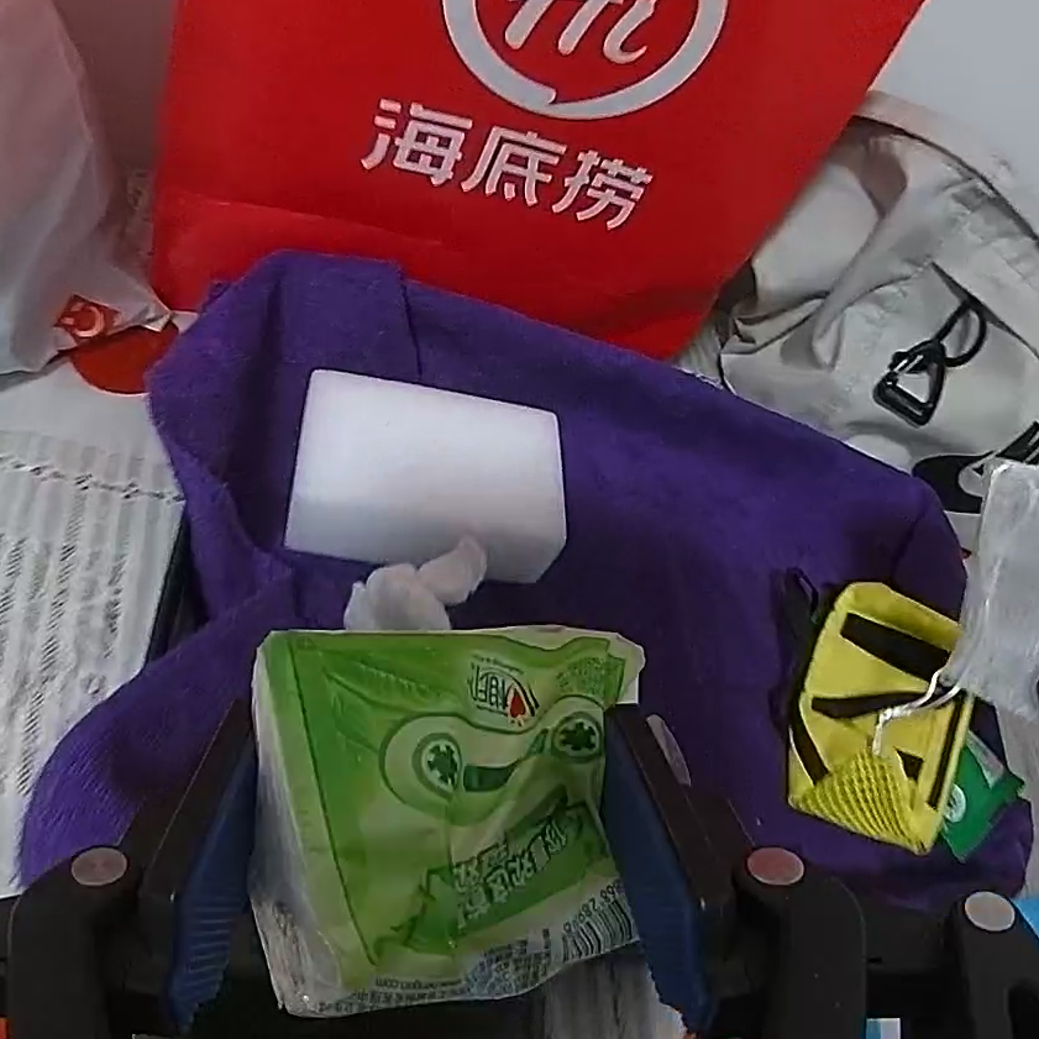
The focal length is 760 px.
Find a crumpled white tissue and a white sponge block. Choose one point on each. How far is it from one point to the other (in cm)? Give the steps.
Crumpled white tissue: pixel (416, 583), depth ≈ 20.1 cm
White sponge block: pixel (423, 478), depth ≈ 21.8 cm
Gap in the image plane ≈ 2.9 cm
Depth gap = 21.8 - 20.1 = 1.7 cm
Distance = sqrt(gap in the image plane^2 + depth gap^2) = sqrt(2.9^2 + 1.7^2) = 3.4 cm
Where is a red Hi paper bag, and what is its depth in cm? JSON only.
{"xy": [546, 3], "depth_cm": 17.7}
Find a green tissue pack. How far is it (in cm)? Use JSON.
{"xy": [447, 806], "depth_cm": 10.3}
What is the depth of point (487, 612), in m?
0.237
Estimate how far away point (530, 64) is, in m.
0.196
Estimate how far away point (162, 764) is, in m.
0.149
